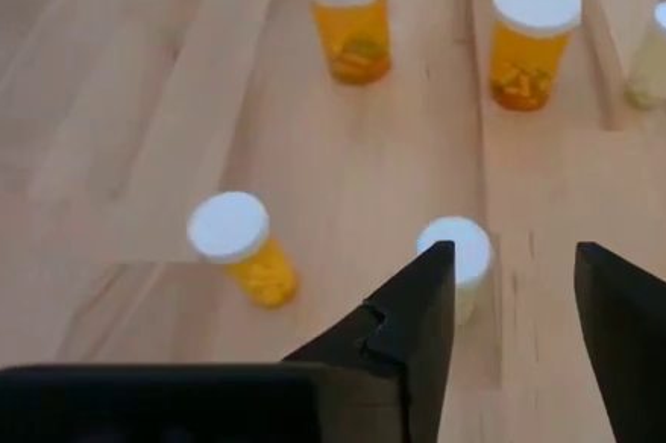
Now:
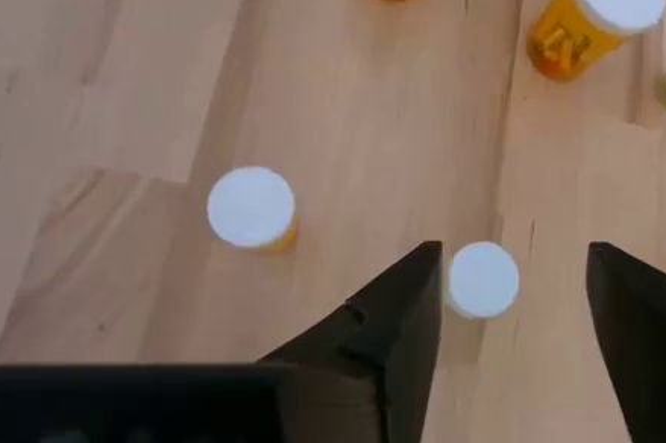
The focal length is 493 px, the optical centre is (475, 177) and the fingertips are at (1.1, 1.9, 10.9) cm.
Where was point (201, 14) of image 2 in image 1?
[206, 129]
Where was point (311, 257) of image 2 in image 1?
[314, 303]
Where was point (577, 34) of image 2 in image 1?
[531, 69]
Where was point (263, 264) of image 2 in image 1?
[268, 319]
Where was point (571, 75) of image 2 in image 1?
[535, 102]
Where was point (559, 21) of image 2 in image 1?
[513, 64]
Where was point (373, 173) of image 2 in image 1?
[365, 222]
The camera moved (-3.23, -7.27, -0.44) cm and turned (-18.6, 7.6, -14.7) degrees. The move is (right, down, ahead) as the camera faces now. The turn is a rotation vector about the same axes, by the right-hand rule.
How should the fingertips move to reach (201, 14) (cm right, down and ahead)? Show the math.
Same point in image 1: (206, 129)
Lens distortion: small
Without the rotation = (206, 129) rotated by (18.6, -7.6, 14.7) degrees = (123, -151)
Shift in y = -151 - 14 = -165 px
Pixels from centre = -151 - 177 = -328 px
Depth = (focal length * move down - pixels from centre * move ahead) / shift = (493 * (-7.27) - (-328) * (-0.44)) / (-165) = (-3584.11 - 144.32) / (-165) = -3728.43 / (-165) = 22.6 cm
Right of the camera ~ -12.8 cm
Down from the camera ~ -7.5 cm
Offset = (right, down, depth) - fingertips = (-12.8, -7.5, 22.6) - (1.1, 1.9, 10.9) = (-13.9, -9.4, 11.7) cm
Is that point where the fingertips would close? no
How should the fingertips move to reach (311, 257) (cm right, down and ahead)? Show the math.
Same point in image 1: (314, 303)
Lens distortion: small
Without the rotation = (314, 303) rotated by (18.6, -7.6, 14.7) degrees = (234, 89)
Shift in y = 89 - 257 = -168 px
Pixels from centre = 89 - 177 = -88 px
Depth = (focal length * move down - pixels from centre * move ahead) / shift = (493 * (-7.27) - (-88) * (-0.44)) / (-168) = (-3584.11 - 38.72) / (-168) = -3622.83 / (-168) = 21.6 cm
Right of the camera = (x - centre x) * depth / focal length = (311 - 475) * 21.6 / 493 = -7.2 cm
Down from the camera = (y - centre y) * depth / focal length = (257 - 177) * 21.6 / 493 = 3.5 cm
Offset = (right, down, depth) - fingertips = (-7.2, 3.5, 21.6) - (1.1, 1.9, 10.9) = (-8.3, 1.6, 10.7) cm
Is that point where the fingertips would close? no
